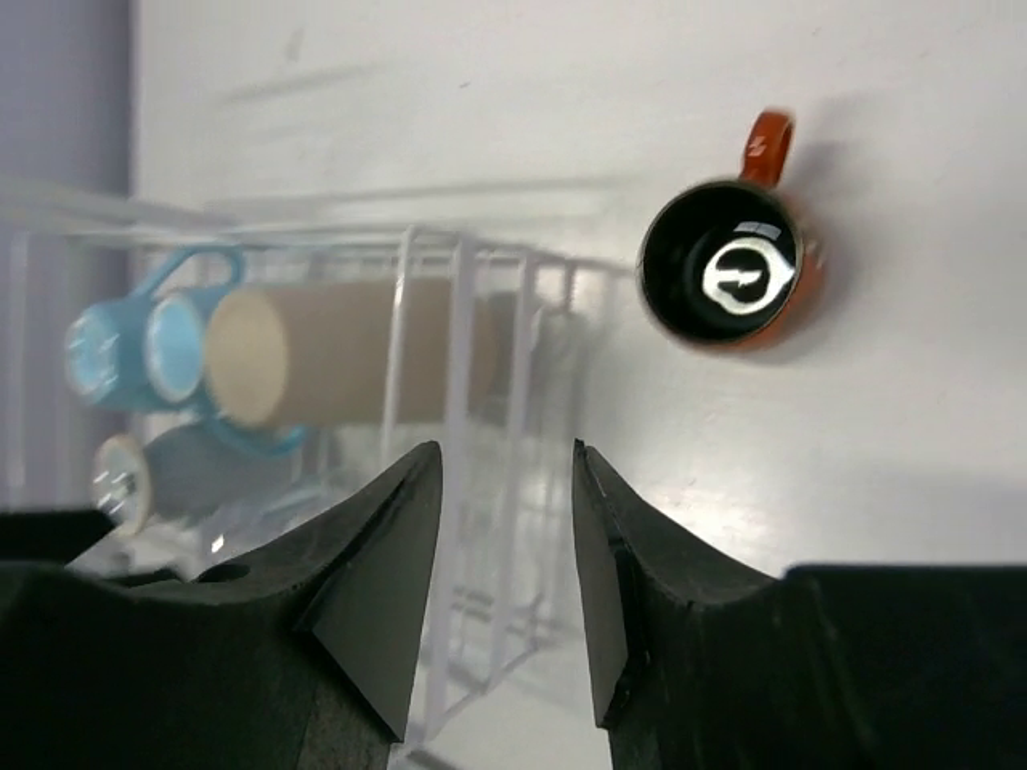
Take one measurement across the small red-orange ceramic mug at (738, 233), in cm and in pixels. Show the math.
Real size ≈ 7.2 cm
Edges: (694, 188), (809, 305)
Size in the image = √((809 - 694)² + (305 - 188)²) = 164 px
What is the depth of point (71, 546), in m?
0.315
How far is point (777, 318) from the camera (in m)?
0.260
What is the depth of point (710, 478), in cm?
33.8
